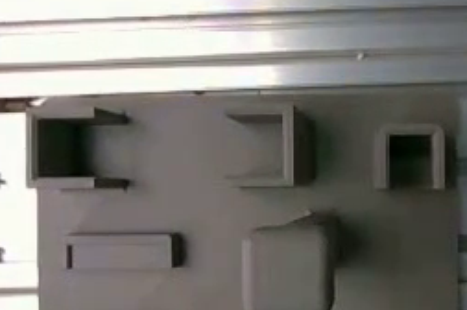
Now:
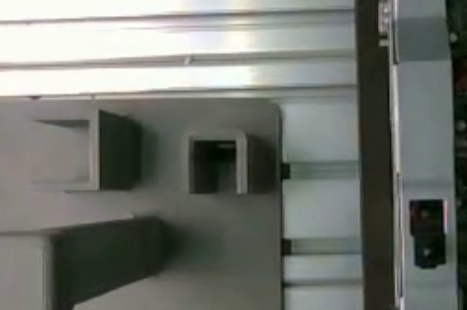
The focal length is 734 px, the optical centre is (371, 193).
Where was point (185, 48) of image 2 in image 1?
[357, 43]
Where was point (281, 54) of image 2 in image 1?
[454, 49]
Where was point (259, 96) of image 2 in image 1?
[435, 91]
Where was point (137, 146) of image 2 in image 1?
[312, 141]
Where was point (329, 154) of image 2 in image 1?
out of view
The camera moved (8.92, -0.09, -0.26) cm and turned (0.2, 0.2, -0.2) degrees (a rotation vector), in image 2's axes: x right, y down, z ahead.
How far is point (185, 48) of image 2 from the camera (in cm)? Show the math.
In image 1: (357, 43)
Lens distortion: small
Without the rotation = (357, 43) rotated by (-0.2, -0.2, 0.2) degrees = (355, 46)
Parallax in x = 355 - 185 = 170 px
Pixels from centre = 355 - 371 = -16 px
Depth = (focal length · move right - pixels from centre · move ahead) / parallax = (734 · 8.92 - (-16) · (-0.26)) / 170 = (6547.28 - 4.16) / 170 = 6543.12 / 170 = 38.5 cm
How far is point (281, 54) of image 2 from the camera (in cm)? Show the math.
In image 1: (454, 49)
Lens distortion: small
Without the rotation = (454, 49) rotated by (-0.2, -0.2, 0.2) degrees = (452, 52)
Parallax in x = 452 - 281 = 171 px
Pixels from centre = 452 - 371 = 81 px
Depth = (focal length · move right - pixels from centre · move ahead) / parallax = (734 · 8.92 - 81 · (-0.26)) / 171 = (6547.28 - (-21.06)) / 171 = 6568.34 / 171 = 38.4 cm
